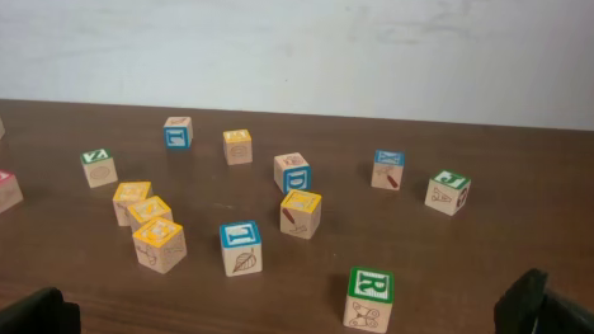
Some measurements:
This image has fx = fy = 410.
Work out how far the spot at (x=203, y=167) is from the camera's viewpoint. Tell me briefly.
The camera is 50.0 cm from the spot at (x=203, y=167).

Work out how far the spot at (x=448, y=40) is from the camera's viewpoint. Tell me briefly.
The camera is 57.6 cm from the spot at (x=448, y=40).

Work out how far the spot at (x=503, y=51) is from the camera's viewpoint. Tell me briefly.
The camera is 57.8 cm from the spot at (x=503, y=51).

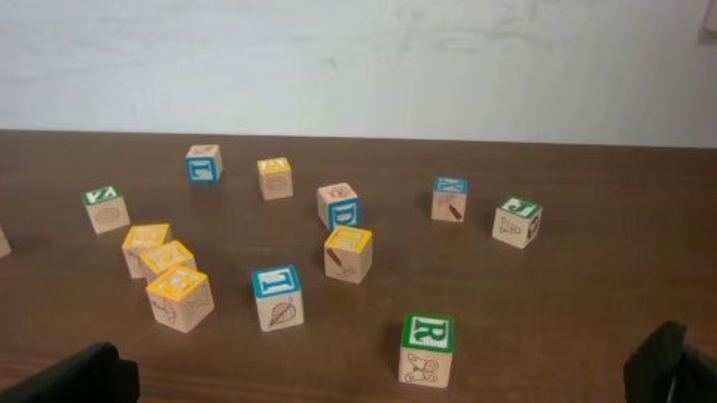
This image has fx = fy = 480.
Work out how far the spot at (x=139, y=192) is from the camera's viewpoint. Tell me briefly.
The camera is 52.1 cm from the spot at (x=139, y=192).

Work out how far the spot at (x=134, y=400) is from the camera's viewpoint. Tell me briefly.
The camera is 9.5 cm from the spot at (x=134, y=400).

Work out how far the spot at (x=206, y=116) is from the camera's viewpoint. Tell me briefly.
The camera is 64.9 cm from the spot at (x=206, y=116).

